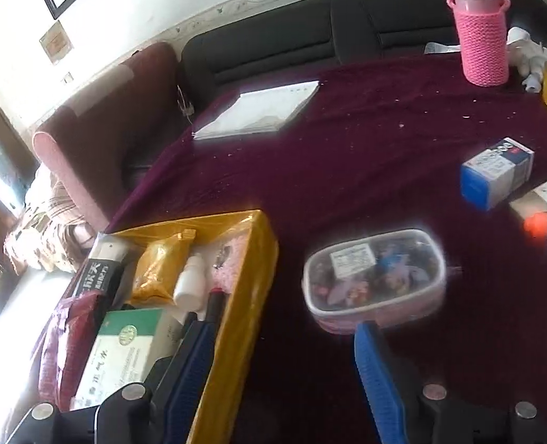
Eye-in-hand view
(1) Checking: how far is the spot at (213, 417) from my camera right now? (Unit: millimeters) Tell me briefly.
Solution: The z-distance from the camera to the spot at (213, 417) is 169 millimeters.
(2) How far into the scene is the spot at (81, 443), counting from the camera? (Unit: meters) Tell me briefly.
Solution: Relative to the camera, the spot at (81, 443) sits at a depth of 0.058 meters.
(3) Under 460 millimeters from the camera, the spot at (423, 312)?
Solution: Yep
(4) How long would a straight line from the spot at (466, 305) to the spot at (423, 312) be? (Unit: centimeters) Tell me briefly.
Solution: The straight-line distance between the spot at (466, 305) and the spot at (423, 312) is 3.4 centimeters.
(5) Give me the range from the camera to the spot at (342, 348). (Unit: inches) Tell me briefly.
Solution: From where the picture was taken, the spot at (342, 348) is about 8.1 inches away.
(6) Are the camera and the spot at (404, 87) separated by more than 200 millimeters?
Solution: Yep
